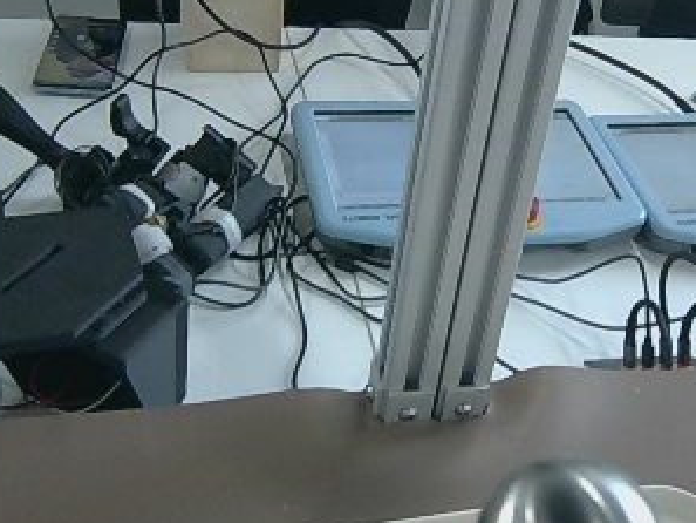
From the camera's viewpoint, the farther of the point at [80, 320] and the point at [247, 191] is the point at [247, 191].
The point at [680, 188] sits 39.7 inches from the camera.
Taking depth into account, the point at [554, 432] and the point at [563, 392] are 1.7 inches apart.
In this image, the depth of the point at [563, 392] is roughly 28.1 inches.
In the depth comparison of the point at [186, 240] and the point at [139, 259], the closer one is the point at [139, 259].
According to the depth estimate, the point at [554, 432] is 26.7 inches from the camera.
